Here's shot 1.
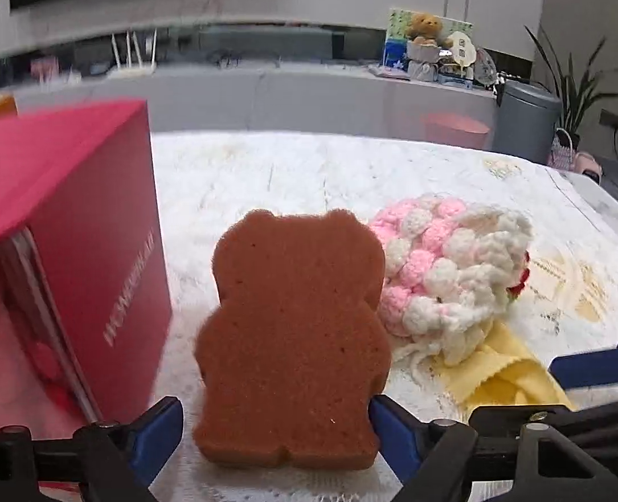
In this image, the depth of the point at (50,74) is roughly 154 centimeters.
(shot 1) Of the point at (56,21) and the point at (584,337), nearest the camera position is the point at (584,337).
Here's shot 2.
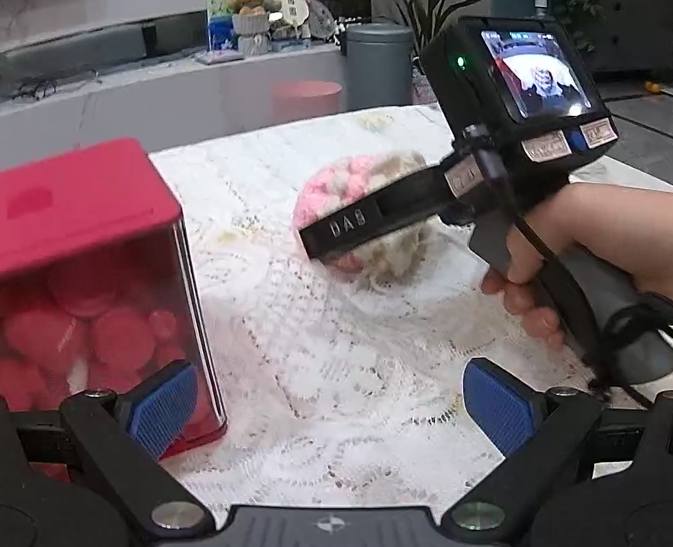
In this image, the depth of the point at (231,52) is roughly 169 centimeters.
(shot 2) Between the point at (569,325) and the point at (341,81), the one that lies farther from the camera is the point at (341,81).
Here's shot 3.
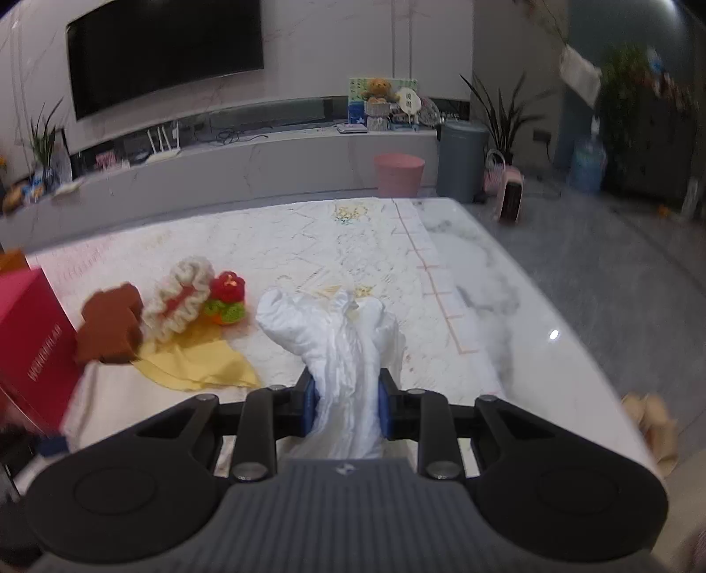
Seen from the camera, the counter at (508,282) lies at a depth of 37 centimeters.
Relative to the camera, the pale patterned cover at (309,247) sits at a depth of 43 centimeters.
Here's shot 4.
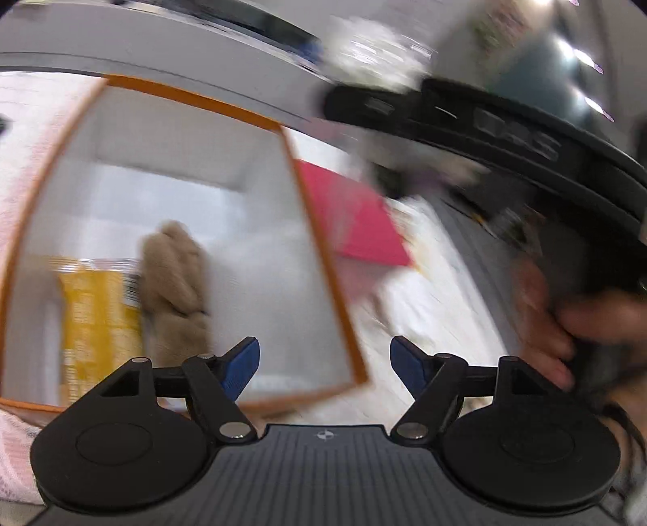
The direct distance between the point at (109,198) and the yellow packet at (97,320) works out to 14 centimeters.
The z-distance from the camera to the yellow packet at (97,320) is 14 centimeters.
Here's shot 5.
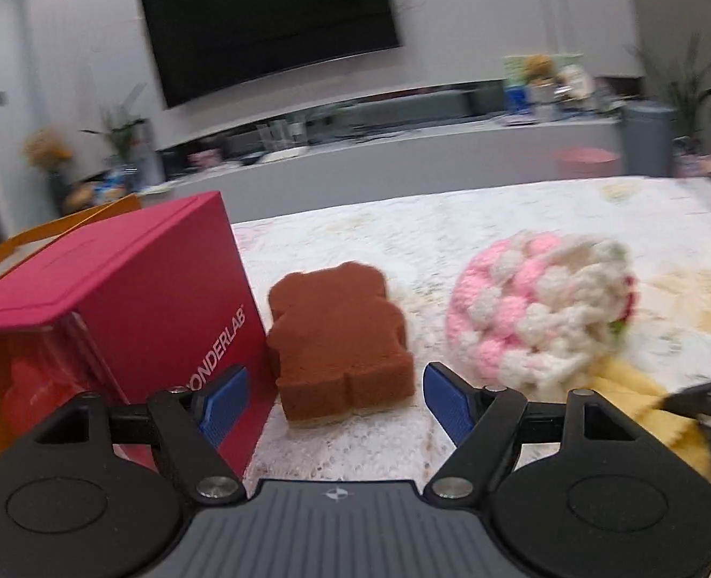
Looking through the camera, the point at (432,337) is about 24 centimeters away.
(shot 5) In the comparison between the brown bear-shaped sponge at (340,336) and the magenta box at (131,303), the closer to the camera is the magenta box.
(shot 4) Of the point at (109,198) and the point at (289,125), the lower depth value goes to the point at (109,198).
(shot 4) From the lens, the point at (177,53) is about 107 centimeters away.
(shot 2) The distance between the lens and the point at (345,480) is 20 centimeters.
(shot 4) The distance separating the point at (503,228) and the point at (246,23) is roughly 369 centimeters.
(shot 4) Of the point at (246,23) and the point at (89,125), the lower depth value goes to the point at (89,125).
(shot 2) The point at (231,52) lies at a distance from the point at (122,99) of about 45 centimeters.
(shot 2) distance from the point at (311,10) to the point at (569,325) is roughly 193 centimeters
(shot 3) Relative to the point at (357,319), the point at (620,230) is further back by 126 centimeters.
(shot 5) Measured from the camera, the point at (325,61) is 156 centimeters away.
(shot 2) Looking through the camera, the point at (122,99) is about 146 centimeters away.
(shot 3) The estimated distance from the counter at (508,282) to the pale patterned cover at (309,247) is 25 centimeters.
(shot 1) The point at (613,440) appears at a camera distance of 10 centimeters.
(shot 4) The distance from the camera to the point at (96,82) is 16 centimeters.
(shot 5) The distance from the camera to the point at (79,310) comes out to 9 centimeters.
